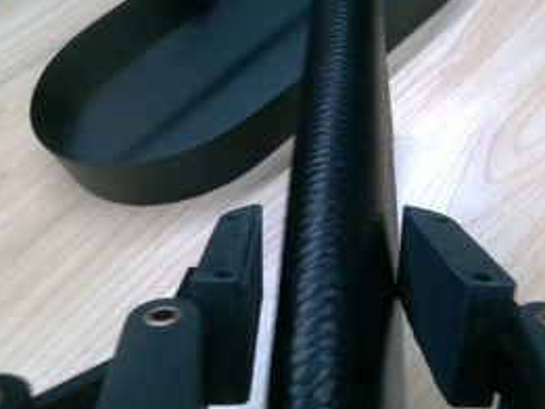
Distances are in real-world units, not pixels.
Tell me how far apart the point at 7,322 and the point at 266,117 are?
0.494ft

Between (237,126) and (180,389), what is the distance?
0.529 ft

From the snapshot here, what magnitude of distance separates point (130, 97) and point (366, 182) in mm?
227

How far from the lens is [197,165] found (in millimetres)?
211

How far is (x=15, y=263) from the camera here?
8.95 inches

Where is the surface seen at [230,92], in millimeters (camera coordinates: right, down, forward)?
(-24, -65, 267)

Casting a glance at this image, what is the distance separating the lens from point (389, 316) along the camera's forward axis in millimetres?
88

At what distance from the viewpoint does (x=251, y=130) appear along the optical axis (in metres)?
0.213

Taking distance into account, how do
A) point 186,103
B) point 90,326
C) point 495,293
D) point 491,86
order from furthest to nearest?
point 186,103 > point 491,86 > point 90,326 > point 495,293

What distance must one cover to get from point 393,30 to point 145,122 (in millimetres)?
150

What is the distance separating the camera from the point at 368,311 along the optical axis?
0.270 feet

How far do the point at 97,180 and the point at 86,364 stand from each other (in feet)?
0.280

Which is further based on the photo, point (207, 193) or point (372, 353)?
point (207, 193)

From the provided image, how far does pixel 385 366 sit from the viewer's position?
79 mm

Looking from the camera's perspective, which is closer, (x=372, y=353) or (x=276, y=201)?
(x=372, y=353)

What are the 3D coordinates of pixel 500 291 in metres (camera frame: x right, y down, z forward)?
(0.036, 0.014, 0.070)

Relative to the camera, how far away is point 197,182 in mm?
219

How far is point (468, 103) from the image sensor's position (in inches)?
8.75

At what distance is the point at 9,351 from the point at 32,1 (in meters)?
0.340

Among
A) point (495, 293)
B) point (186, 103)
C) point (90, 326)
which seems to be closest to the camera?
point (495, 293)

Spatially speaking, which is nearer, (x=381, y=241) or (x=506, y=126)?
(x=381, y=241)

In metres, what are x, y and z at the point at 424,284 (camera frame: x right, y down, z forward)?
(0.029, 0.015, 0.085)

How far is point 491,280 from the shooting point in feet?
0.233
